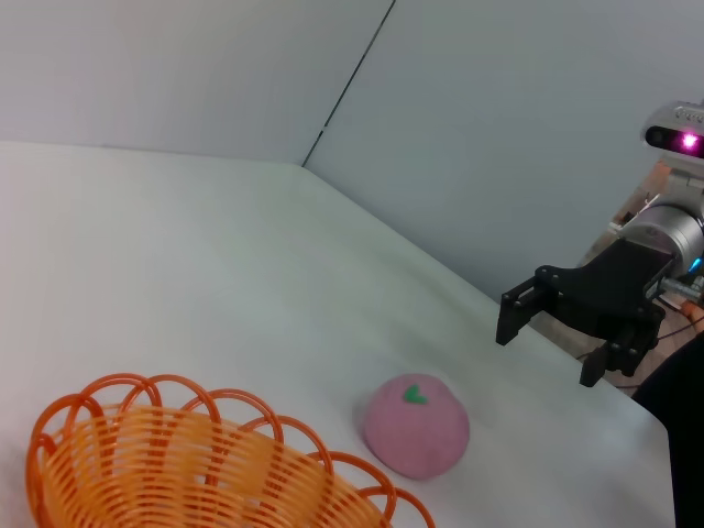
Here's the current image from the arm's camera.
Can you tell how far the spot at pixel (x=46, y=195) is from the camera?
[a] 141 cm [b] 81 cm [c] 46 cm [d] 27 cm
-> [c]
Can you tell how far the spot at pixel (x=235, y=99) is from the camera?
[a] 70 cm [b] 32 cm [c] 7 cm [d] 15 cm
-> [a]
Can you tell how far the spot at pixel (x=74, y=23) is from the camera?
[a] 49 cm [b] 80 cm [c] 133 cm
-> [a]
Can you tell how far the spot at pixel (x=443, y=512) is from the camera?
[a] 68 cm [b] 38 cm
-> [b]
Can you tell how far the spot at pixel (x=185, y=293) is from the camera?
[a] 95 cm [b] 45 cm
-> [b]
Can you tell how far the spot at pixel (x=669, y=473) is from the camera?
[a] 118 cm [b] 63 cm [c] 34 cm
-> [b]
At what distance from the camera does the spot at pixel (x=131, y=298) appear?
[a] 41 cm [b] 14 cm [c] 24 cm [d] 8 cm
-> [a]
